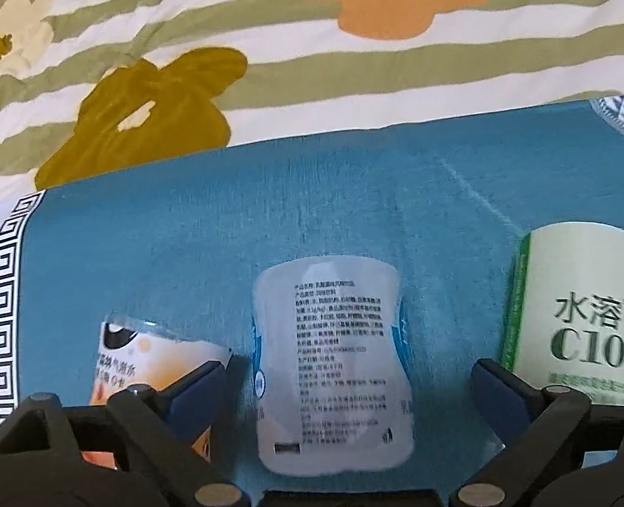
From this vantage point, how far off is pixel (250, 157)?
Answer:
254 mm
dist pixel (111, 445) to pixel (470, 169)?
Answer:
218 mm
How do pixel (286, 373) and pixel (111, 445) compare, which is closer to the camera?
Answer:
pixel (111, 445)
Say how far pixel (250, 157) is from pixel (40, 59).
Answer:
607 mm
If you stretched a string from pixel (57, 485) straight to pixel (286, 373), how long would it be?
Answer:
99 mm
How far back from the lens is pixel (40, 59)?
Answer:
594 mm
Checking: how far is pixel (57, 485) from my camera right now?
Answer:
57 mm
